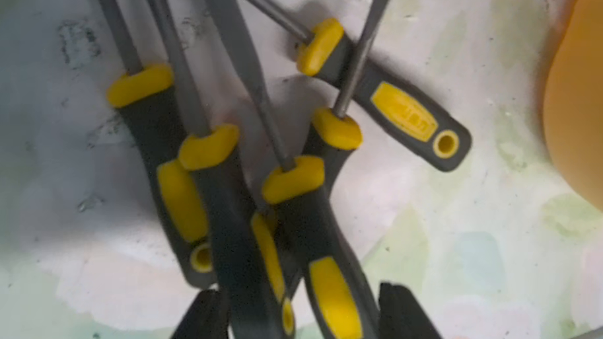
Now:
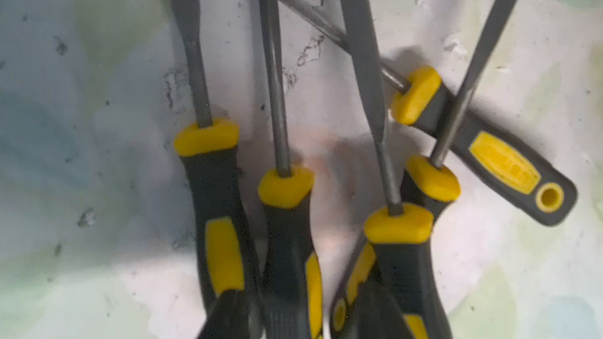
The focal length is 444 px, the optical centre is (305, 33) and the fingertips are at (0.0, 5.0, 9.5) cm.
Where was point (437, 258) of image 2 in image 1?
[353, 204]
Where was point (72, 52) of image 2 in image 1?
out of view
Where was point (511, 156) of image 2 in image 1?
[410, 105]
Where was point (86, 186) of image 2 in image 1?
out of view
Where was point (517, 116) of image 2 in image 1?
[425, 64]
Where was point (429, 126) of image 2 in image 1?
[332, 77]
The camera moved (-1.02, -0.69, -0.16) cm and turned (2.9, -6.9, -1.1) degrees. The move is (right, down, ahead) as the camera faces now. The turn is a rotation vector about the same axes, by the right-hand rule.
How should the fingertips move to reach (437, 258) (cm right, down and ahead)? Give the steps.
In image 1: (353, 204)
Lens distortion: small
Without the rotation = (353, 204) rotated by (-2.9, 6.9, 1.1) degrees = (406, 236)
Parallax in x = 406 − 437 = -31 px
Pixels from centre = 406 − 305 = 101 px
Depth = (focal length × move right − pixels from centre × move ahead) ÷ parallax = (444 × (-1.02) − 101 × (-0.16)) ÷ (-31) = (-452.88 − (-16.16)) ÷ (-31) = -436.72 ÷ (-31) = 14.1 cm
Right of the camera ≈ 4.2 cm
Down from the camera ≈ 6.7 cm
From the fingertips = (right, down, depth) − fingertips = (4.2, 6.7, 14.1) − (0.0, 5.0, 9.5) = (4.2, 1.7, 4.6) cm
Between the fingers? no
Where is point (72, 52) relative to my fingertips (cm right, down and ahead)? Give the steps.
In image 1: out of view, so can't triangulate
Estimated depth ≈ 11.2 cm
Right of the camera = (x − centre x) × depth ÷ focal length = (72 − 305) × 11.2 ÷ 444 = -5.9 cm
Down from the camera = (y − centre y) × depth ÷ focal length = (52 − 33) × 11.2 ÷ 444 = 0.5 cm
From the fingertips = (right, down, depth) − fingertips = (-5.9, 0.5, 11.2) − (0.0, 5.0, 9.5) = (-5.9, -4.5, 1.7) cm
Between the fingers? no
